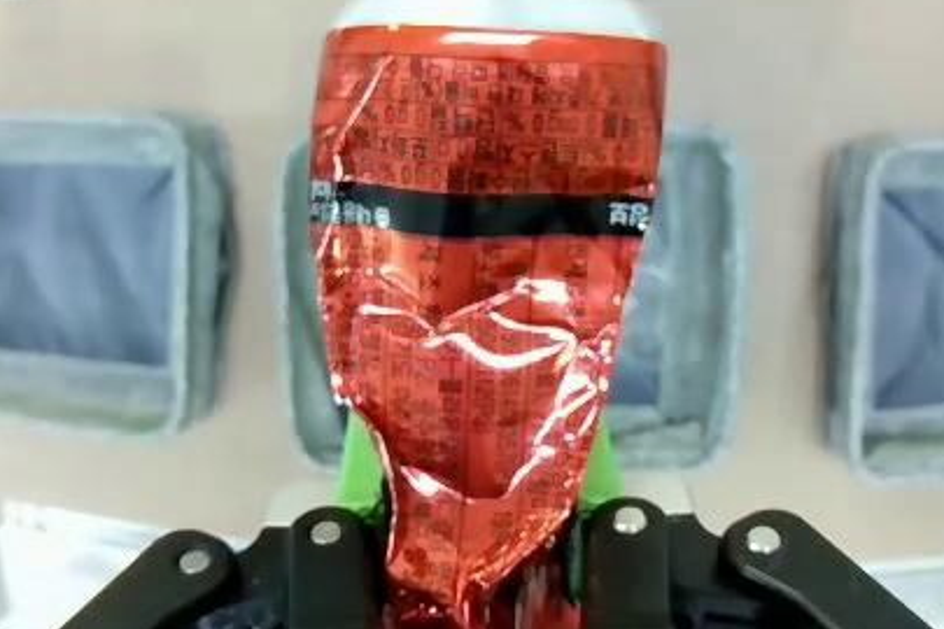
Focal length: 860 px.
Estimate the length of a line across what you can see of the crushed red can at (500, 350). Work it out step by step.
Physical span ≈ 3.6 cm
Edges: (327, 339), (611, 358)
Span in pixels = √((611 - 327)² + (358 - 339)²) = 285 px
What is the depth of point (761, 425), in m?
0.572
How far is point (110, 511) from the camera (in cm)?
64.3
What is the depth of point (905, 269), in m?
0.545
